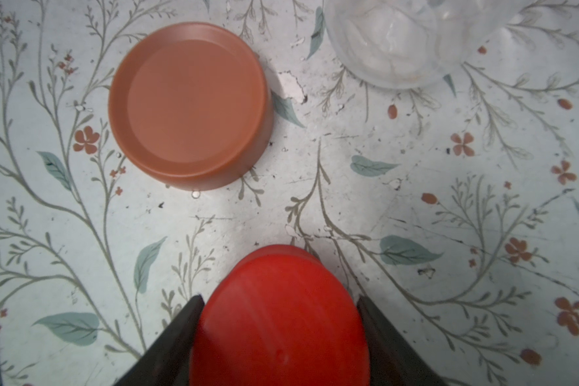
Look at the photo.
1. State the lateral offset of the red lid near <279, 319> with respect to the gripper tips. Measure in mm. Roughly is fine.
Left: 1 mm.
